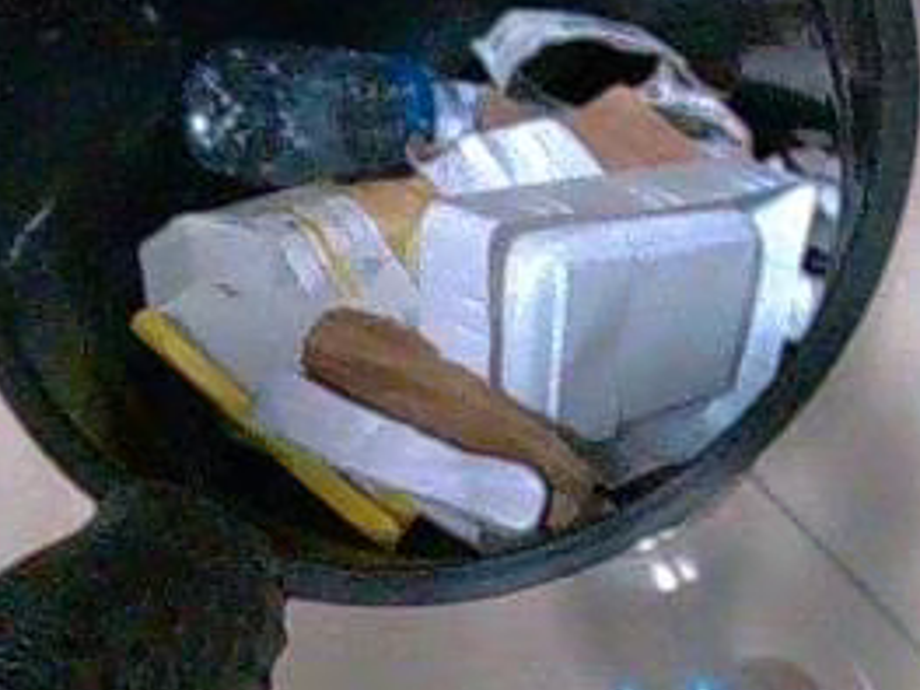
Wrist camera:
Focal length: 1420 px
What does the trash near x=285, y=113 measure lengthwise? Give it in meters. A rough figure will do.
0.11 meters

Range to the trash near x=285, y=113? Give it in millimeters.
492 millimeters

